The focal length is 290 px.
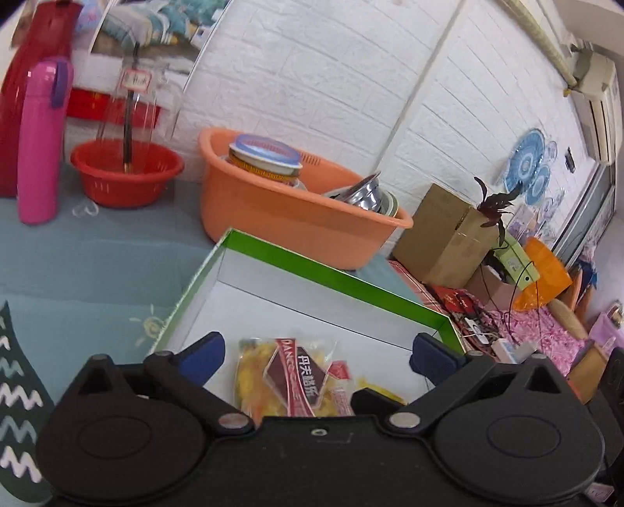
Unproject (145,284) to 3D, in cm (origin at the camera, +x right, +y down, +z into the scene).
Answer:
(-17.6, 1.7, 25.5)

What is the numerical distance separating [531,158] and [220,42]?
1128 millimetres

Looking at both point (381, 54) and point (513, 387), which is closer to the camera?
point (513, 387)

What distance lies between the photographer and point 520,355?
23.52 inches

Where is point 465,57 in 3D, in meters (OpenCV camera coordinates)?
(0.366, -0.527, 0.518)

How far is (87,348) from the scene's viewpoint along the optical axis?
0.558ft

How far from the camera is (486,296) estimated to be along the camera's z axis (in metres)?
0.829

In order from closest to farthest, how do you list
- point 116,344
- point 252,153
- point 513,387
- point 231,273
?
point 513,387, point 116,344, point 231,273, point 252,153

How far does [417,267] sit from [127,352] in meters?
0.723

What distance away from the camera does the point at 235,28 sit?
345mm

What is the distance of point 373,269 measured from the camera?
0.511 meters

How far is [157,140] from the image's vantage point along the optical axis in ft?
1.305

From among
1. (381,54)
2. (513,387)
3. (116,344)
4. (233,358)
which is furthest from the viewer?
(381,54)

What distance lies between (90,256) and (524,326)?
1.270 m

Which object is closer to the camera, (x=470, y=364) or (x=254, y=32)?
(x=470, y=364)

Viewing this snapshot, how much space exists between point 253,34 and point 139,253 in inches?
15.67

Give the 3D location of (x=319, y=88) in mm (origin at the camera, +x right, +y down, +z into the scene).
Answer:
(0, -341, 478)

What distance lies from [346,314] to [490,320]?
683 mm

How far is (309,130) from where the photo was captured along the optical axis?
0.530 metres

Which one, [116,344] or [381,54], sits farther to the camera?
[381,54]

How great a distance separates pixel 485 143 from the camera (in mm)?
730

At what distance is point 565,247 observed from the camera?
1.708 m

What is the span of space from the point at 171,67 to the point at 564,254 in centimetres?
275.2
